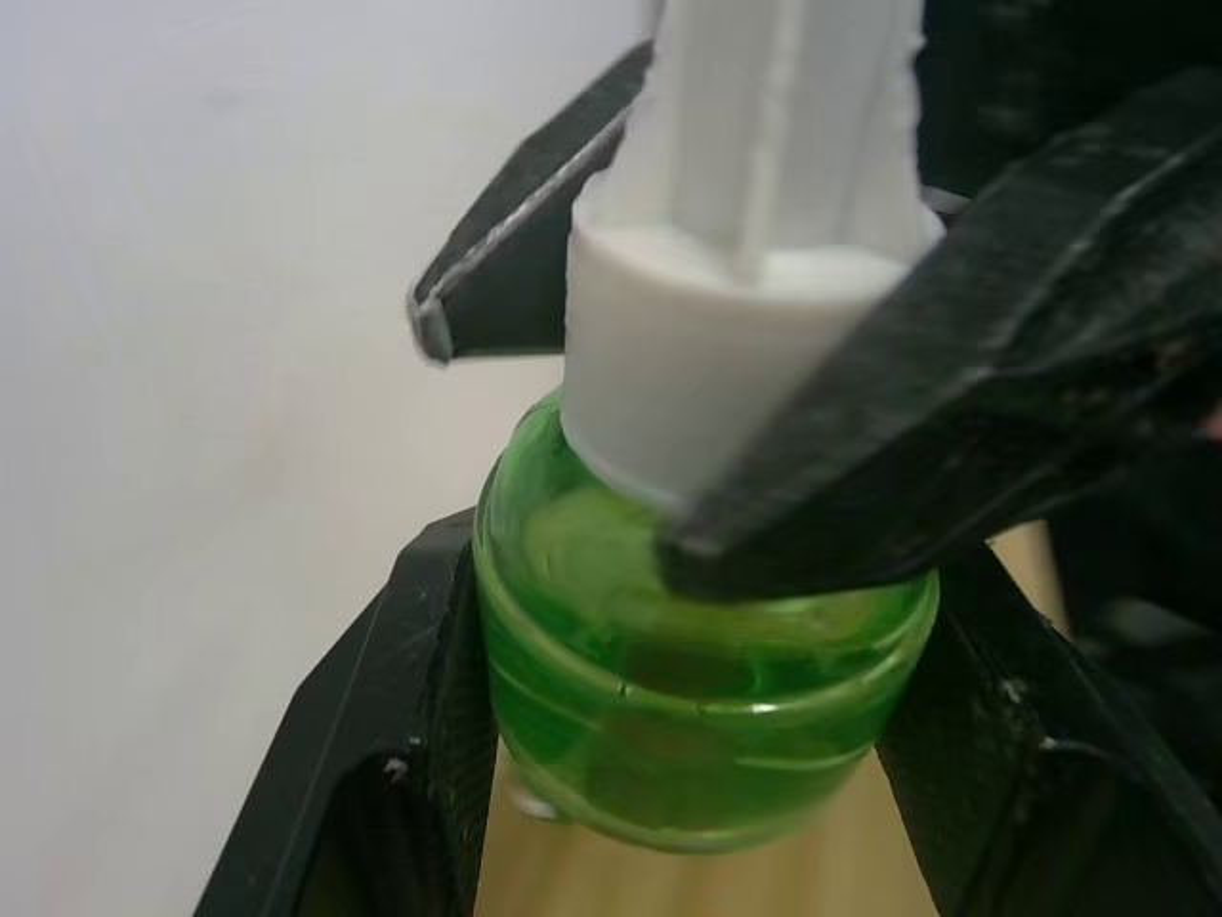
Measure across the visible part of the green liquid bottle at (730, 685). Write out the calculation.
True size ≈ 3.9 cm
Edge pixels: (476, 565), (868, 751)
Size in pixels = √((868 - 476)² + (751 - 565)²) = 434 px
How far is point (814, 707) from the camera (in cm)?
6.2
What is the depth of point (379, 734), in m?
0.057
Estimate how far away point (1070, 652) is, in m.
0.063
